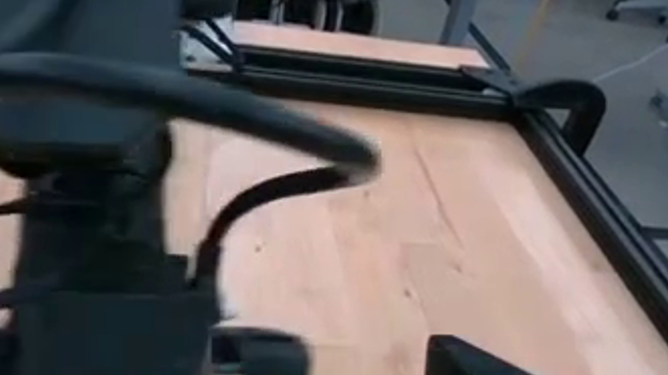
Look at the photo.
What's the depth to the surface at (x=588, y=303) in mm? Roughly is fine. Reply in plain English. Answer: The surface at (x=588, y=303) lies at roughly 452 mm from the camera.
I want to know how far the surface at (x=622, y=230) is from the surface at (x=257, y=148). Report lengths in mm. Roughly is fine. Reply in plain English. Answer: The segment joining the surface at (x=622, y=230) and the surface at (x=257, y=148) has a length of 283 mm.
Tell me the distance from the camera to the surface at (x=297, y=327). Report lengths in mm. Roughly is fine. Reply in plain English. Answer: Relative to the camera, the surface at (x=297, y=327) sits at a depth of 374 mm.
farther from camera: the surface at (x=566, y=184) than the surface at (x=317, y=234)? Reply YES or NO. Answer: YES.
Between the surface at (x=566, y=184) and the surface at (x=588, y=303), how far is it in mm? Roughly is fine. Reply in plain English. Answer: The distance separating the surface at (x=588, y=303) and the surface at (x=566, y=184) is roughly 143 mm.
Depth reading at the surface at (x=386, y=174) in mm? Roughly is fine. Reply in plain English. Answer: The z-distance from the camera to the surface at (x=386, y=174) is 541 mm.
